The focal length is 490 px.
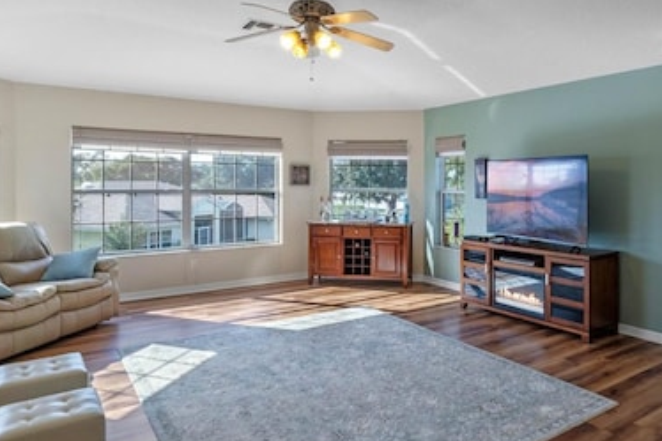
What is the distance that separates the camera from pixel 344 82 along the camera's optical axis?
216 inches

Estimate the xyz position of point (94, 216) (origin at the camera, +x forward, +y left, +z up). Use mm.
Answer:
(6250, 2637, 70)

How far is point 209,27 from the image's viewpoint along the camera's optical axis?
12.8 ft

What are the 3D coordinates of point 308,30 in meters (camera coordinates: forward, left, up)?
(2.95, 0.12, 1.15)

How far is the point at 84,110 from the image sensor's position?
19.8 ft

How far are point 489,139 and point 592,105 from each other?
143 centimetres

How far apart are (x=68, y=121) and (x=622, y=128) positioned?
5.88 m

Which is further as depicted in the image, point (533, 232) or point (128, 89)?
point (128, 89)

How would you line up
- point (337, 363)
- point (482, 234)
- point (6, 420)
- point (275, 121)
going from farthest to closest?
point (275, 121), point (482, 234), point (337, 363), point (6, 420)

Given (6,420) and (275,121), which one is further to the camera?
(275,121)

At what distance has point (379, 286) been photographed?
6735mm

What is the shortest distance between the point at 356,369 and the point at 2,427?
2.09 m

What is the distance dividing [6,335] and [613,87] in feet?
18.1

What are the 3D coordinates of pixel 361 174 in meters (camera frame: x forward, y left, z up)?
(7.11, -0.49, 0.68)

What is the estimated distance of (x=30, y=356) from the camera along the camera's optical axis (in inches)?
176

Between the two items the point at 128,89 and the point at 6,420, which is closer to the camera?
the point at 6,420

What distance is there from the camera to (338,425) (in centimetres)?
295

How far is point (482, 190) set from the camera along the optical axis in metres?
5.59

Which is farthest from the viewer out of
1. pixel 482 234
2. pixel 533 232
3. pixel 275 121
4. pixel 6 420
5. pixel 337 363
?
pixel 275 121

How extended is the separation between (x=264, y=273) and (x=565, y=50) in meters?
4.87

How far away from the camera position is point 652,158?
3883mm

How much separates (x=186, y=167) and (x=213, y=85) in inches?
50.1

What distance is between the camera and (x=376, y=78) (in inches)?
208
